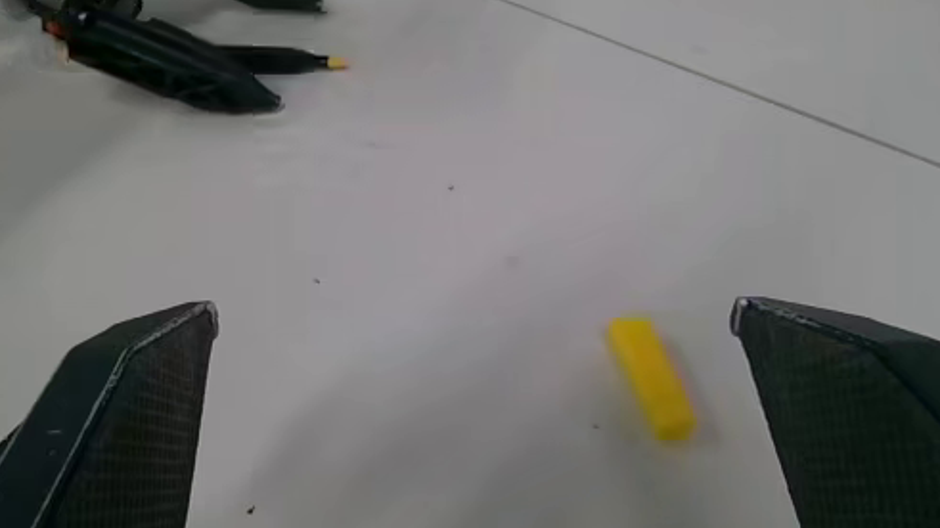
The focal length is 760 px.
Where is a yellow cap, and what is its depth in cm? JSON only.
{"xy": [636, 345], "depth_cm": 19.7}
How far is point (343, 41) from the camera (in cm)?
33.0
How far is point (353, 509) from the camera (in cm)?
18.4
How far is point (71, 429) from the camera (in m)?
0.067
